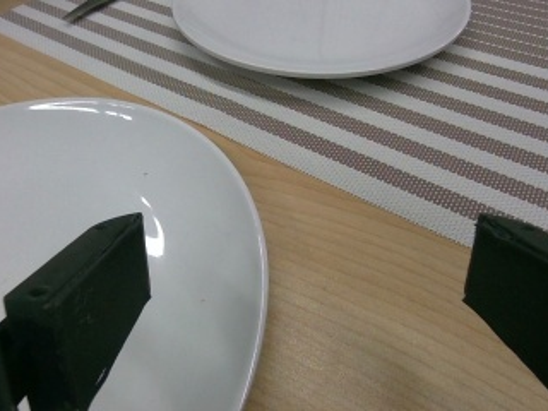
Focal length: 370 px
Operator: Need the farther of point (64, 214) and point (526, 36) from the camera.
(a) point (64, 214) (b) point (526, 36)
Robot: (b)
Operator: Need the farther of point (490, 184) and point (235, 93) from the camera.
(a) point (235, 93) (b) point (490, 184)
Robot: (a)
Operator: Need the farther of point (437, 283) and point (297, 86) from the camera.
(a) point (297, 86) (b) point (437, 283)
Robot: (a)
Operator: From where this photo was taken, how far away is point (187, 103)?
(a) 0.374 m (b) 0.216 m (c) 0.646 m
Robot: (b)
